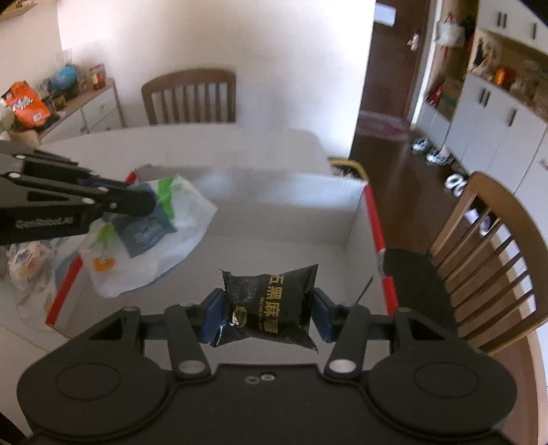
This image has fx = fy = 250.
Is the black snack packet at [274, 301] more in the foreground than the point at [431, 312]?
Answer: Yep.
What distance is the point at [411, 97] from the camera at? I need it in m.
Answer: 2.22 metres.
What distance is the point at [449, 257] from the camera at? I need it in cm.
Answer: 63 centimetres.
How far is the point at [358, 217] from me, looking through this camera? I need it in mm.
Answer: 273 millimetres.
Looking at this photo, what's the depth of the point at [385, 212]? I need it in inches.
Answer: 58 inches.
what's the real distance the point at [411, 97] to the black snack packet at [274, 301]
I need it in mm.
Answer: 3056 millimetres.
